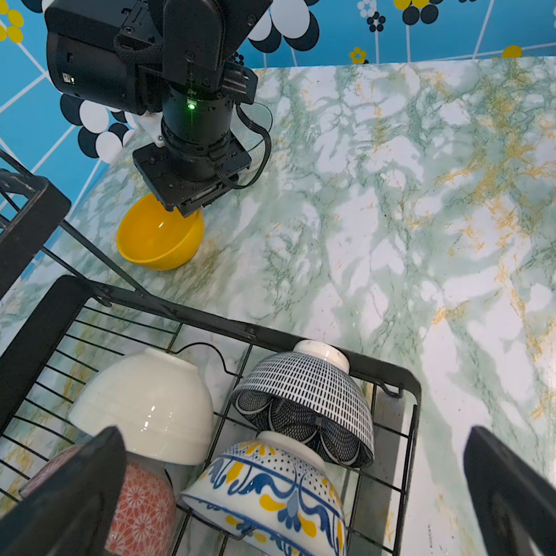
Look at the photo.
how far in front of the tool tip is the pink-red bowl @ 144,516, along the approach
7.2 centimetres
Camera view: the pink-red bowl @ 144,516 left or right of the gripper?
Left
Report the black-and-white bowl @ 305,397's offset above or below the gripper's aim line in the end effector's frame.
9.2 centimetres down
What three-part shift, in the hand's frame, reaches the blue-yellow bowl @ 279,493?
0.4 centimetres to the left, 11.9 centimetres down, 5.7 centimetres forward
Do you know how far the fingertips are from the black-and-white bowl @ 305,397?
13.4 centimetres
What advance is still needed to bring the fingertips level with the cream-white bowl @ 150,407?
11.4 centimetres
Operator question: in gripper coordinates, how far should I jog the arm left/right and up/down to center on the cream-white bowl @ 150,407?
9.9 centimetres to the left, 12.2 centimetres down
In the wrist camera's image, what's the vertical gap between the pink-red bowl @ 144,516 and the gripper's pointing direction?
17.1 centimetres down
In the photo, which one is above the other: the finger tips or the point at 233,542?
The finger tips
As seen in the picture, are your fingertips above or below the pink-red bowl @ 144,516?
Above
